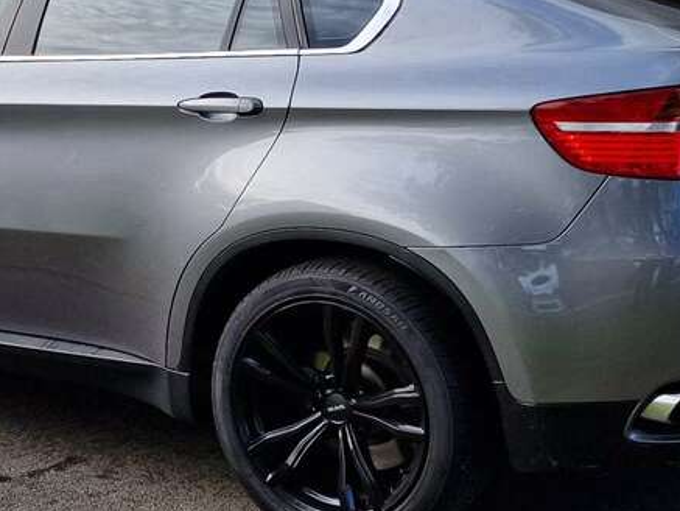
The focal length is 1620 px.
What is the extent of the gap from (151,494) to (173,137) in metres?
1.02

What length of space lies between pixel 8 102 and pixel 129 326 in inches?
27.2

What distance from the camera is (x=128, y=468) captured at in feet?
15.2

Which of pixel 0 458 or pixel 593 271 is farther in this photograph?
pixel 0 458

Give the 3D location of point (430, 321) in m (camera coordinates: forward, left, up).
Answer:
(3.80, -0.21, -0.15)

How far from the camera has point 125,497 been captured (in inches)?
173

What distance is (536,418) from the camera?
12.3 feet

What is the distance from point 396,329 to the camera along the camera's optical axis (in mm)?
3809

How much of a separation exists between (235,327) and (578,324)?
34.4 inches

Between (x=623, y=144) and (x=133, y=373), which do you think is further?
(x=133, y=373)

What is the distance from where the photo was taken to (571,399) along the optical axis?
3.72 m

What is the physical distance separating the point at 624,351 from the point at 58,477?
1712 millimetres

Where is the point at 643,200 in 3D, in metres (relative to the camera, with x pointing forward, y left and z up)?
(3.61, -0.66, 0.12)

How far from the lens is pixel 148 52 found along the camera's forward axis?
419 cm

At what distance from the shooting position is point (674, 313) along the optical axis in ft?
11.9

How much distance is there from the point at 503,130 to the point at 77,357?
138 centimetres

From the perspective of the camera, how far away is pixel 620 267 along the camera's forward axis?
142 inches

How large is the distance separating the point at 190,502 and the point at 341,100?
124 centimetres

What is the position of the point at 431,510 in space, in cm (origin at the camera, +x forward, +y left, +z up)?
(389, -21, -60)

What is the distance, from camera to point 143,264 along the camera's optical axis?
4158 mm

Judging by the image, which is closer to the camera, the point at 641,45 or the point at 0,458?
the point at 641,45
